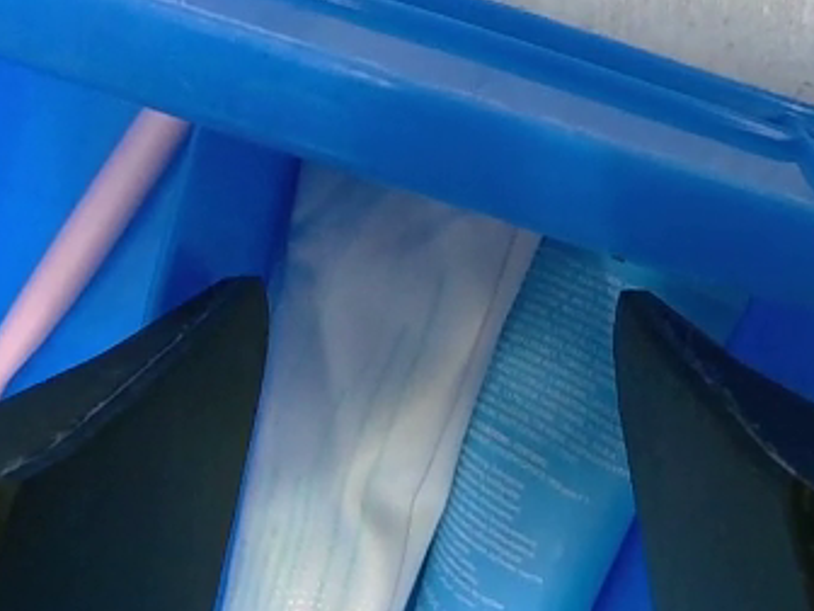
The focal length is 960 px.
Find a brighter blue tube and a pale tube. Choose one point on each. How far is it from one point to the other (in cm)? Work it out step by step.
Brighter blue tube: pixel (509, 529), depth ≈ 17.1 cm
Pale tube: pixel (340, 503), depth ≈ 17.7 cm
Difference across the image ≈ 3.1 cm
Depth difference = 17.7 - 17.1 = 0.6 cm
Straight-line distance = sqrt(difference across the image^2 + depth difference^2) = sqrt(3.1^2 + 0.6^2) = 3.2 cm
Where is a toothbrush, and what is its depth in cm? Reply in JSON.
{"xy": [64, 275], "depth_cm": 18.3}
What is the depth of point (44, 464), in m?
0.078
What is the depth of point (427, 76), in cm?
9.5
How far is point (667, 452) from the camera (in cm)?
10.9
